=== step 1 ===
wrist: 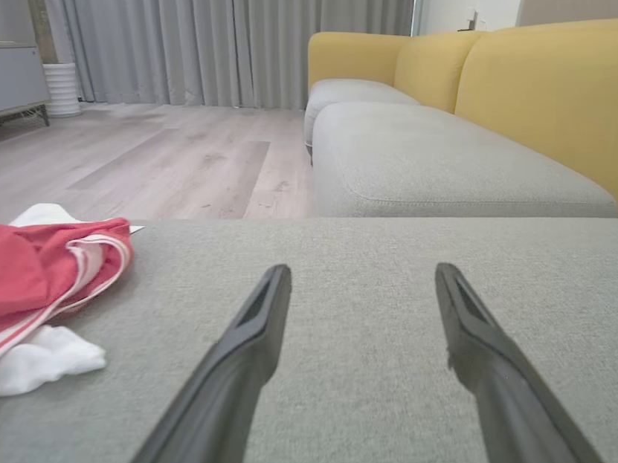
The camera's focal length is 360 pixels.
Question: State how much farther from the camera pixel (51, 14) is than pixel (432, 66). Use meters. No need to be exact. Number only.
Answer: 1.32

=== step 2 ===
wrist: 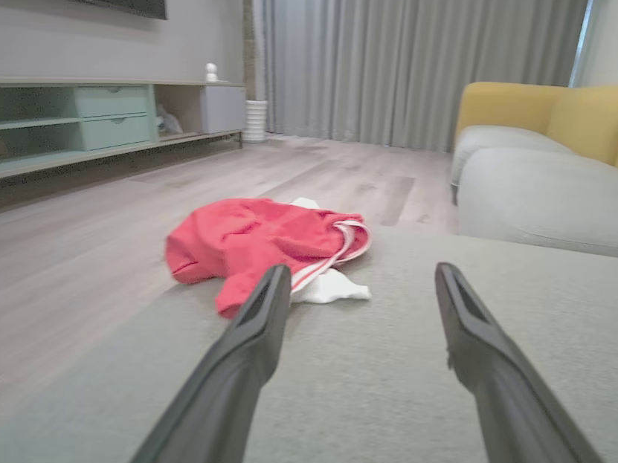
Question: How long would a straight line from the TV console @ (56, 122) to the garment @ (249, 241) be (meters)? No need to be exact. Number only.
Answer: 1.85

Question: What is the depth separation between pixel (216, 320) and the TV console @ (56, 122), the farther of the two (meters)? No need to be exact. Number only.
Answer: 1.44

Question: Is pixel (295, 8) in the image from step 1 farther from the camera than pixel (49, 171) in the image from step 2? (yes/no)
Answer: yes

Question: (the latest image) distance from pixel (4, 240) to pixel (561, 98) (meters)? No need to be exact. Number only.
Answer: 3.02

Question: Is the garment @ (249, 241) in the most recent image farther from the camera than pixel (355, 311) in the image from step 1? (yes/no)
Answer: yes

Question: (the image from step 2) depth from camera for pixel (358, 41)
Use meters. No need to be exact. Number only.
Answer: 3.56

